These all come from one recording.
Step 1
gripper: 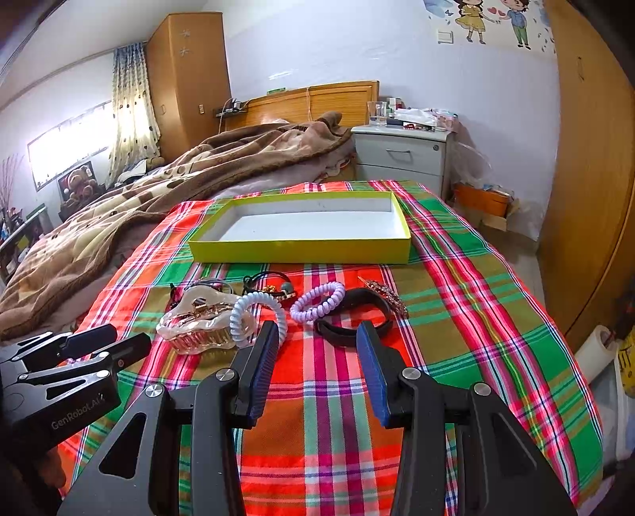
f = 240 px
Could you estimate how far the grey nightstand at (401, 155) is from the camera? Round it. 0.86 m
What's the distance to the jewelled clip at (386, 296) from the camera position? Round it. 0.21 m
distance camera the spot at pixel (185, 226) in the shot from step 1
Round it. 0.42 m
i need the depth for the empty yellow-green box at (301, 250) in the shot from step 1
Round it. 0.27 m
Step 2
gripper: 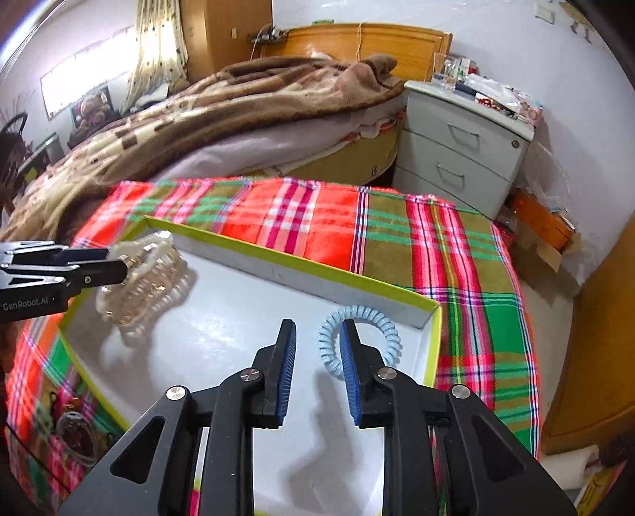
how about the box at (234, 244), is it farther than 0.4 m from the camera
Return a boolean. False
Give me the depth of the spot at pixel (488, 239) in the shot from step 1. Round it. 1.03 m
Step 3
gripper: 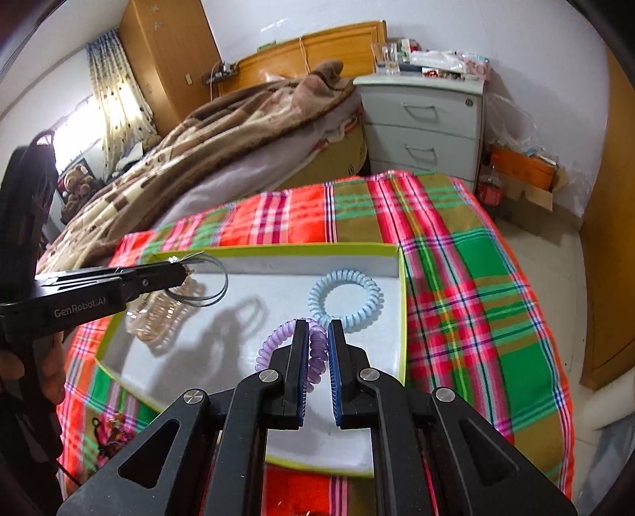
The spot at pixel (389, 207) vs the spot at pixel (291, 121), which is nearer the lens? The spot at pixel (389, 207)
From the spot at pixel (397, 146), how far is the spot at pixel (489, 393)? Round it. 0.77 m
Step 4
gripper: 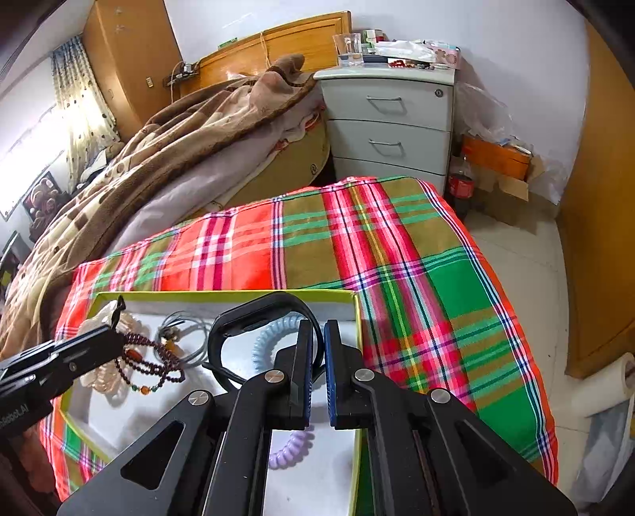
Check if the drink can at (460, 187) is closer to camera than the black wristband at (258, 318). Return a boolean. False
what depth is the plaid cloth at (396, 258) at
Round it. 0.18 m
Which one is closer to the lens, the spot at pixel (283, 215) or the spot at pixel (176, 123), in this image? The spot at pixel (283, 215)
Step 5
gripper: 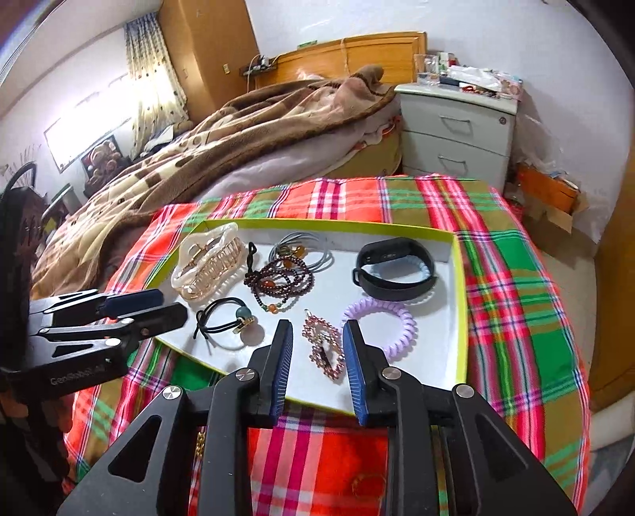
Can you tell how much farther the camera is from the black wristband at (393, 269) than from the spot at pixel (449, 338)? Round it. 0.06 m
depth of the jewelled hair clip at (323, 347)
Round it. 0.17 m
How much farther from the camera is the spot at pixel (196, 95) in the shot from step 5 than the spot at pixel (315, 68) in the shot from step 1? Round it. 0.30 m
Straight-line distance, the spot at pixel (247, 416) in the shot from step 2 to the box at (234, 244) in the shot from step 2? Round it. 0.14 m
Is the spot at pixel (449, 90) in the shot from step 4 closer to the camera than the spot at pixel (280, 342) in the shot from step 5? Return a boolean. False
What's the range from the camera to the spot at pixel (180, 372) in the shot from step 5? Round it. 0.17 m
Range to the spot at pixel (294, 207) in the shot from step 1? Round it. 0.40 m
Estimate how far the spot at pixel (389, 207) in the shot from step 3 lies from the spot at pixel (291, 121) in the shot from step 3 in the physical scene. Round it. 0.50 m
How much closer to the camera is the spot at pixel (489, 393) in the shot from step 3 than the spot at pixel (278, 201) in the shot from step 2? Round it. 0.13 m
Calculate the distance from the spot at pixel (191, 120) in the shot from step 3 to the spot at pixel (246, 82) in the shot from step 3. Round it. 0.60 m
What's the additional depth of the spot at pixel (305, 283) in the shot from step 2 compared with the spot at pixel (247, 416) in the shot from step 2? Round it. 0.11 m
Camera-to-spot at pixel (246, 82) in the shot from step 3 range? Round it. 1.32 m
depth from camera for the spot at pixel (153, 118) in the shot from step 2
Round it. 0.72 m
